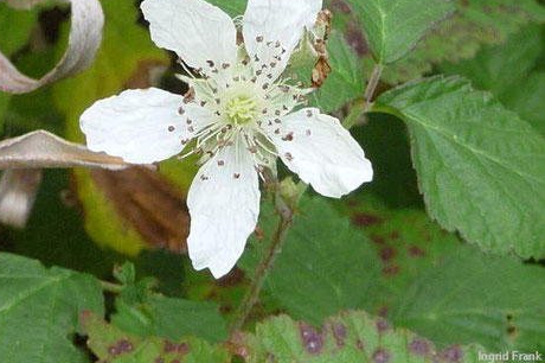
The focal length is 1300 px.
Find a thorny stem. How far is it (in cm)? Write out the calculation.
Location: (264, 262)
Edges: (230, 335), (279, 184)
Size in the image = sqrt((279 - 230)^2 + (335 - 184)^2) = 159 px
Physical size ≈ 1.4 cm
Distance = focal length * physical size / size in the image = 1300 * 1.4 / 159 = 11.4 cm
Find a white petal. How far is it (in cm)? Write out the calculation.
Location: (223, 209)
Edges: (213, 275), (237, 140)
Size in the image = sqrt((237 - 213)^2 + (275 - 140)^2) = 137 px
Physical size ≈ 1.1 cm
Distance = focal length * physical size / size in the image = 1300 * 1.1 / 137 = 10.4 cm
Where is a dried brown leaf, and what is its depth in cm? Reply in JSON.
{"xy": [2, 67], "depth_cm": 13.5}
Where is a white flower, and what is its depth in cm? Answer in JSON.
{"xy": [232, 107], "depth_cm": 11.1}
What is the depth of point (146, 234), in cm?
14.3
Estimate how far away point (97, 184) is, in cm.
14.5
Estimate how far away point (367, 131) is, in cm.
16.1
